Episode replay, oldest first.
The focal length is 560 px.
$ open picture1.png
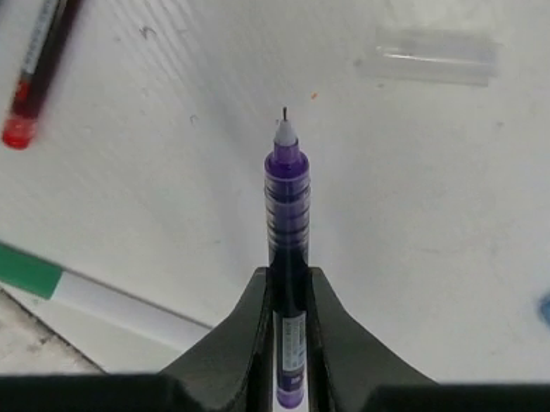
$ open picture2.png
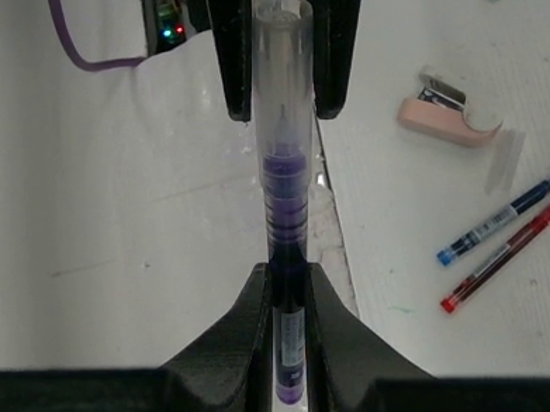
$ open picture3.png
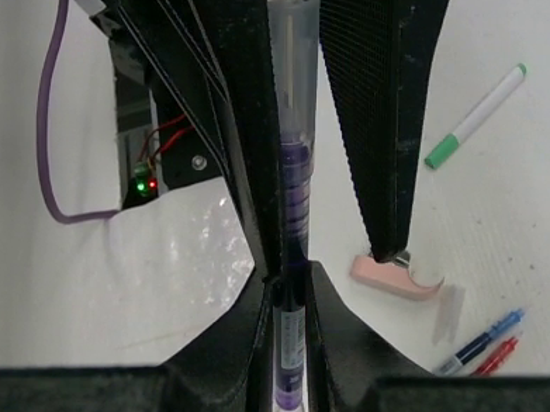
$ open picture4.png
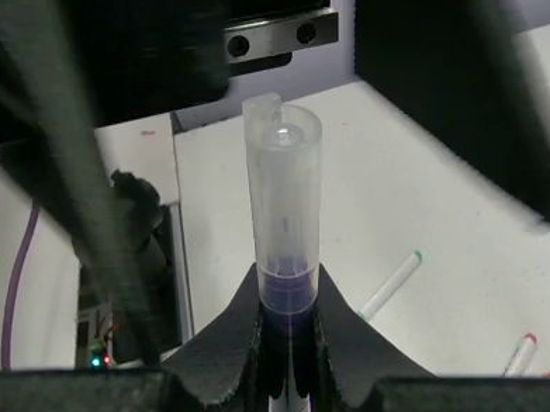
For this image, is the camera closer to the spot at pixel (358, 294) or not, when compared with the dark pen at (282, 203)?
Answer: No
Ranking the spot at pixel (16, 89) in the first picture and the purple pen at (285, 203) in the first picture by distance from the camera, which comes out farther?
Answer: The spot at pixel (16, 89) in the first picture
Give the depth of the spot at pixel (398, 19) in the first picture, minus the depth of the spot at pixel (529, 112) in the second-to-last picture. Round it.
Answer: -11 inches
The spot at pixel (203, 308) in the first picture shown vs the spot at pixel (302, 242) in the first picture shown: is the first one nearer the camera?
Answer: No
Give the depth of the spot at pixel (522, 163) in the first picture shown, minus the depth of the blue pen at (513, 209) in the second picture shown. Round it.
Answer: -6 inches
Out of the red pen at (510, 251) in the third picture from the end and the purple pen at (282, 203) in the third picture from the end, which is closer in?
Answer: The purple pen
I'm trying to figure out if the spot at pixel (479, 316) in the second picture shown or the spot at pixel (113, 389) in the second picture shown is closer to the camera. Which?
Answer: The spot at pixel (113, 389) in the second picture shown
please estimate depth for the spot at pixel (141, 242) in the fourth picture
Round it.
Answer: 21 inches
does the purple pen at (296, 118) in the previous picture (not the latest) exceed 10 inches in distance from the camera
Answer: No
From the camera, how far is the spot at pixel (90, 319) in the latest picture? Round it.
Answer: 24 inches
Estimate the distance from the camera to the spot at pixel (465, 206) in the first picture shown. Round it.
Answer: 8 inches
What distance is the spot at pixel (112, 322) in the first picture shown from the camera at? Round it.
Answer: 9 inches
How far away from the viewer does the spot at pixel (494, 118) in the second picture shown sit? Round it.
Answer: 14 inches
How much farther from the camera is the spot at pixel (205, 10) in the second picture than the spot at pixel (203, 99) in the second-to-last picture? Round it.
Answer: 13 inches
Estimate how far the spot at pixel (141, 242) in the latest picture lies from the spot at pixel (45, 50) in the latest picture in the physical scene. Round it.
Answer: 19 inches
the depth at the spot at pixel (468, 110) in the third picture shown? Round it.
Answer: 18 inches
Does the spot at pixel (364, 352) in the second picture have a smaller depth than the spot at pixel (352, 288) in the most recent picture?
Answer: Yes
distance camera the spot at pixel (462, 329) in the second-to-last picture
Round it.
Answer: 15 inches
